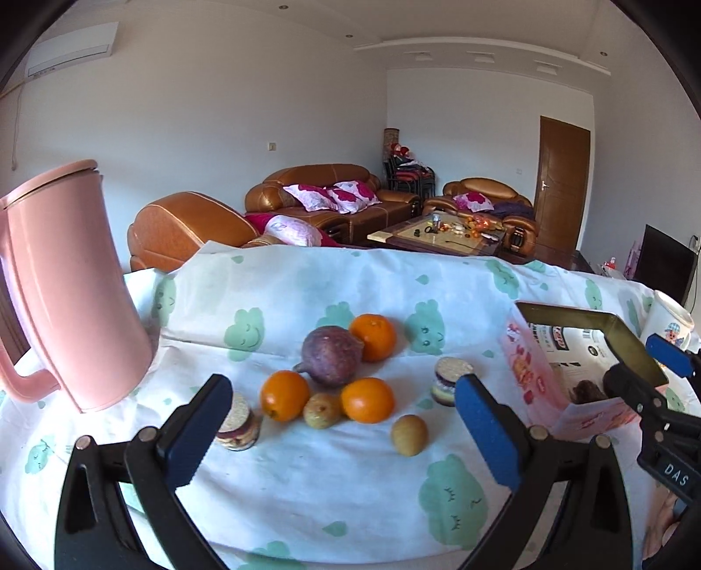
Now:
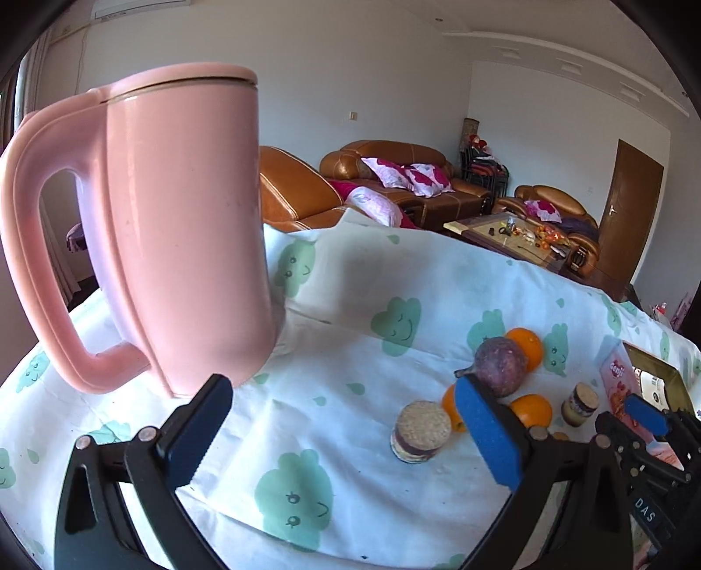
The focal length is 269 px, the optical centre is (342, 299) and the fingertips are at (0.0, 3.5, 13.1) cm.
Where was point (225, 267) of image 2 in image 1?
[91, 307]
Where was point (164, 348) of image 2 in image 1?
[66, 373]
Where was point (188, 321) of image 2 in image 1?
[75, 349]
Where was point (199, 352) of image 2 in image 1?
[88, 376]
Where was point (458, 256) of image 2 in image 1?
[299, 260]
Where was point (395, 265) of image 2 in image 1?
[238, 282]
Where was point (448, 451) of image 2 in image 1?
[272, 440]
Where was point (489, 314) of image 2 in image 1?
[333, 308]
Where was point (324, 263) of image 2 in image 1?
[183, 292]
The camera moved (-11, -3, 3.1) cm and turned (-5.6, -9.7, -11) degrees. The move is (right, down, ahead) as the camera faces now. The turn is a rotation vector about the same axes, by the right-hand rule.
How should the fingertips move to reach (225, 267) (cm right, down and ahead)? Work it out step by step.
Same point in image 1: (91, 307)
Lens distortion: too large to triangulate
Depth by eye ≈ 15.1 cm
Right of the camera ≈ -7.1 cm
Down from the camera ≈ -2.0 cm
Offset = (right, down, depth) - fingertips = (-7.1, -2.0, 15.1) - (0.0, 3.5, 13.1) = (-7.1, -5.5, 2.0) cm
Is that point where the fingertips would close? no
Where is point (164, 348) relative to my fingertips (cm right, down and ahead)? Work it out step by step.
Same point in image 1: (66, 373)
Lens distortion: large, but it has little effect on this depth
Corrected for the turn = (66, 373) rotated by (5.6, 9.7, 11) degrees = (144, 296)
Disparity in y = 296 - 348 = -52 px
Pixels from centre = 296 - 299 = -3 px
Depth = (focal length * move down - pixels from centre * move ahead) / disparity = (269 * (-3) - (-3) * 3.1) / (-52) = (-807 - (-9.3)) / (-52) = -797.7 / (-52) = 15.3 cm
Right of the camera ≈ -12.2 cm
Down from the camera ≈ 3.3 cm
Offset = (right, down, depth) - fingertips = (-12.2, 3.3, 15.3) - (0.0, 3.5, 13.1) = (-12.2, -0.2, 2.2) cm
Is that point where the fingertips would close? no
